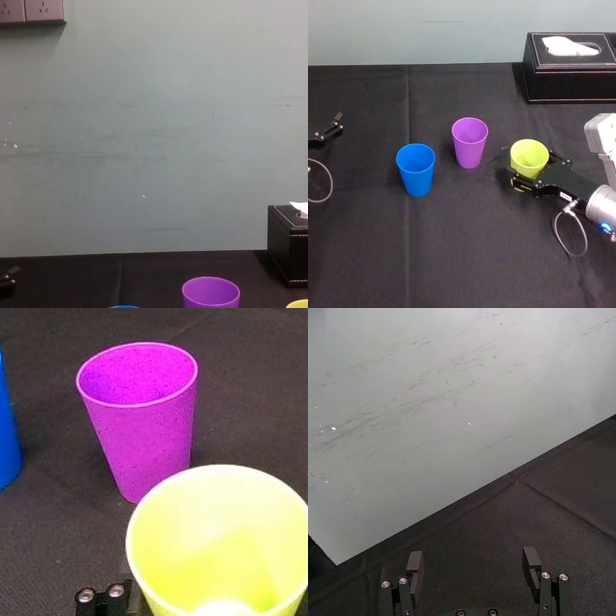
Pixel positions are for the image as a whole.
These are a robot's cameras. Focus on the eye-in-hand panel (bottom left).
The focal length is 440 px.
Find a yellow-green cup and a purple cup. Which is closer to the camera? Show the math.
Yellow-green cup: pixel (223, 556), depth ≈ 18.0 cm
Purple cup: pixel (137, 418), depth ≈ 21.0 cm
Compare the depths: 18.0 < 21.0
Closer: yellow-green cup
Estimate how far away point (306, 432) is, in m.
0.31
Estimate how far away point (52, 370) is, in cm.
39.7
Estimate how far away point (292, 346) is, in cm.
41.3
